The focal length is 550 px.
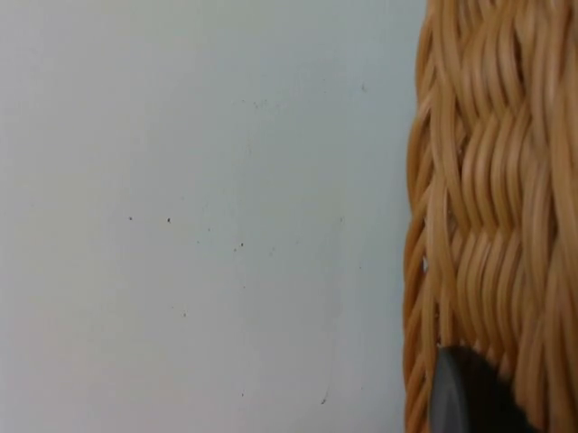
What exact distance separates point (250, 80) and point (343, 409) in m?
0.154

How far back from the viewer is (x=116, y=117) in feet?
0.682

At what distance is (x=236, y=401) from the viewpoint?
0.768 ft

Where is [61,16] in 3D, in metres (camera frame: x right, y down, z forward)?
(-0.082, -0.074, 0.198)

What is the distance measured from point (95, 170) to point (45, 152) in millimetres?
17

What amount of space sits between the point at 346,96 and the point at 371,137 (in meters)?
0.023

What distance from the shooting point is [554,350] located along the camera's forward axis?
0.088m

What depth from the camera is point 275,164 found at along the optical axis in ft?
0.788

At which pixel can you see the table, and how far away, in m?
(199, 217), 0.224 m

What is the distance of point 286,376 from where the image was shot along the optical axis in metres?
0.244

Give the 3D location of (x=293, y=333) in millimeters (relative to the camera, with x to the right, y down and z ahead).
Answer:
(0, 47, 245)

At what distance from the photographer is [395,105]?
26.8cm

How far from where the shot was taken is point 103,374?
207mm

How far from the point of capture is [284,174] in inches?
9.54

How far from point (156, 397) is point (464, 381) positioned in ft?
0.498

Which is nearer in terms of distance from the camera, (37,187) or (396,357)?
(37,187)
